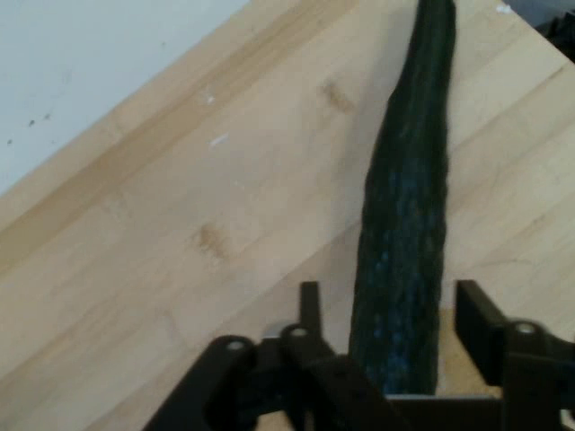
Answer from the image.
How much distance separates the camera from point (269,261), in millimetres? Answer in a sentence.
In this image, the depth of point (269,261) is roughly 262 mm.
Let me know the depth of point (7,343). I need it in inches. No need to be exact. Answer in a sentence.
Point (7,343) appears at a camera distance of 11 in.
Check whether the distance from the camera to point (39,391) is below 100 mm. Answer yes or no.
no
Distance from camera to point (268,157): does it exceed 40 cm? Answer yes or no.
no
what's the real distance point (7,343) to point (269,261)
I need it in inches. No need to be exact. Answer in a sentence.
The distance separating point (7,343) and point (269,261) is roughly 6 in.
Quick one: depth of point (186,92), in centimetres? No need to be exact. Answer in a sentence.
Relative to the camera, point (186,92) sits at a depth of 30 cm.
